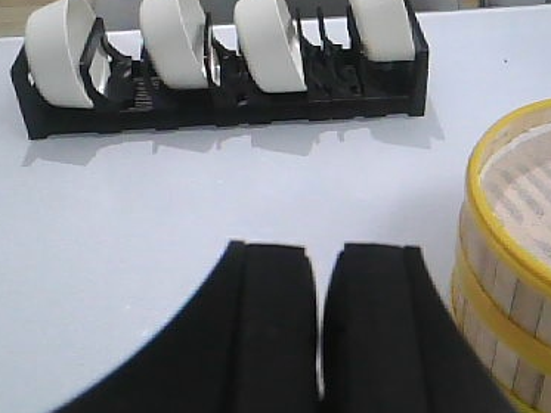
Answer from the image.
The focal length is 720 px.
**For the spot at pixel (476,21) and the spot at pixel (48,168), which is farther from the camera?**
I think the spot at pixel (476,21).

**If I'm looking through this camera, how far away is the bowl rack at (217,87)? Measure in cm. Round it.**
72 centimetres from the camera.

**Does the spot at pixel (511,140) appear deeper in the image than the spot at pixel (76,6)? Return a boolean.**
false

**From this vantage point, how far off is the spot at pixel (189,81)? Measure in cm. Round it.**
About 71 centimetres from the camera.

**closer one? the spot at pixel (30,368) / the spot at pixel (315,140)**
The spot at pixel (30,368), I think.

